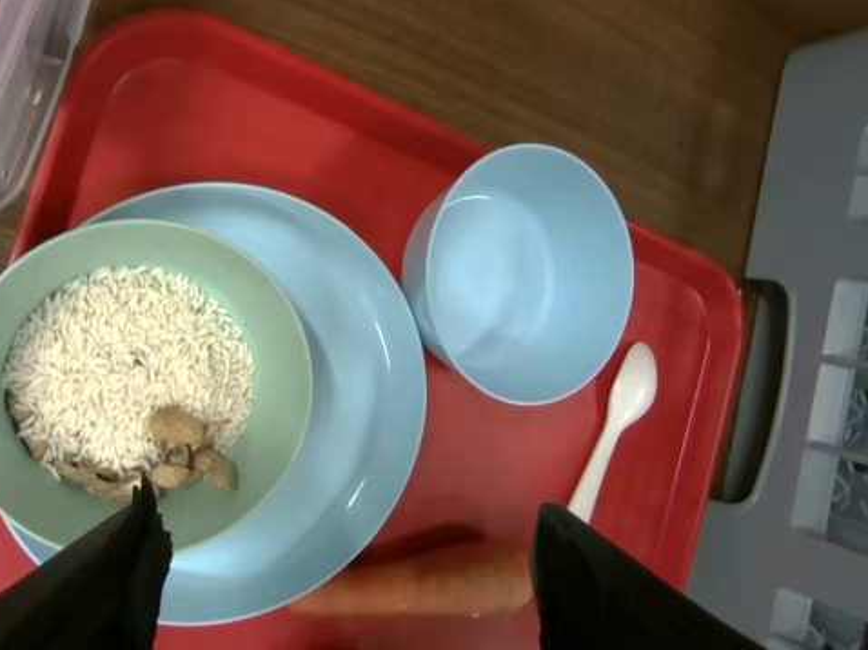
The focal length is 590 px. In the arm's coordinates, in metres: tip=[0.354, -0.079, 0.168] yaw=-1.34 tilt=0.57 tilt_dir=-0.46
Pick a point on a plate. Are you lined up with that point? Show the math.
Plate: pixel (242, 576)
Spot straight below the gripper: (201, 395)
Gap right in the picture ≈ 0.019 m
Gap up in the picture ≈ -0.085 m
Picture right, in the arm's axes = (cos(yaw), sin(yaw)) = (cos(-1.34), sin(-1.34)) = (0.229, -0.973)
Picture up, in the arm's axes = (-sin(yaw), cos(yaw)) = (0.973, 0.229)
Move = gap right · picture right + gap up · picture up = 0.019 · (0.229, -0.973) + (-0.085) · (0.973, 0.229) = (-0.078, -0.038) m
Target = tip + move = (0.354, -0.079) + (-0.078, -0.038) = (0.276, -0.117) m
Distance to move = √((-0.078)² + (-0.038)²) = 0.087 m
Lined up (within 0.02 m)? 0.087 ≥ 0.02, so no
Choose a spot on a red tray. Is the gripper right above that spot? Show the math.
Red tray: pixel (193, 104)
Spot straight below the gripper: (201, 395)
Gap right in the picture ≈ -0.003 m
Gap up in the picture ≈ 0.123 m
Picture right, in the arm's axes = (cos(yaw), sin(yaw)) = (cos(-1.34), sin(-1.34)) = (0.229, -0.973)
Picture up, in the arm's axes = (-sin(yaw), cos(yaw)) = (0.973, 0.229)
Move = gap right · picture right + gap up · picture up = -0.003 · (0.229, -0.973) + 0.123 · (0.973, 0.229) = (0.119, 0.031) m
Target = tip + move = (0.354, -0.079) + (0.119, 0.031) = (0.473, -0.048) m
Distance to move = √(0.119² + 0.031²) = 0.123 m
Lined up (within 0.02 m)? 0.123 ≥ 0.02, so no
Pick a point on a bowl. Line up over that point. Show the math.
Bowl: pixel (520, 262)
Spot straight below the gripper: (201, 395)
Gap right in the picture ≈ 0.171 m
Gap up in the picture ≈ 0.063 m
Picture right, in the arm's axes = (cos(yaw), sin(yaw)) = (cos(-1.34), sin(-1.34)) = (0.229, -0.973)
Picture up, in the arm's axes = (-sin(yaw), cos(yaw)) = (0.973, 0.229)
Move = gap right · picture right + gap up · picture up = 0.171 · (0.229, -0.973) + 0.063 · (0.973, 0.229) = (0.100, -0.152) m
Target = tip + move = (0.354, -0.079) + (0.100, -0.152) = (0.454, -0.231) m
Distance to move = √(0.100² + (-0.152)²) = 0.182 m
Lined up to begin with (within 0.02 m)? 0.182 ≥ 0.02, so no
